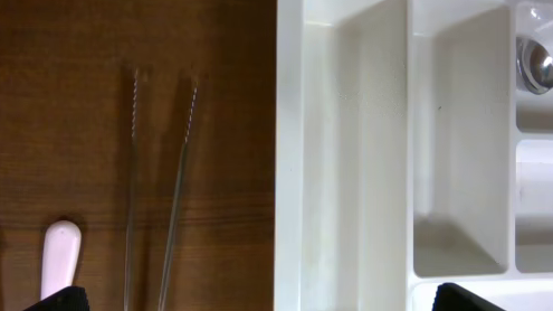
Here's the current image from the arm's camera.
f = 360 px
Question: Would a robot be mistaken if it reported that the spoon seen at [539, 79] appears right of the thin metal utensil seen at [184, 148] in the camera image?
Answer: no

Question: If the photo is cropped starting at the lower edge, would the thin metal utensil seen at [184, 148] be removed before the spoon seen at [539, 79]?
Answer: yes

Question: If the spoon seen at [539, 79] and the thin metal utensil seen at [184, 148] swapped places, which one would move leftward in the picture, the spoon seen at [539, 79] or the thin metal utensil seen at [184, 148]?
Answer: the spoon

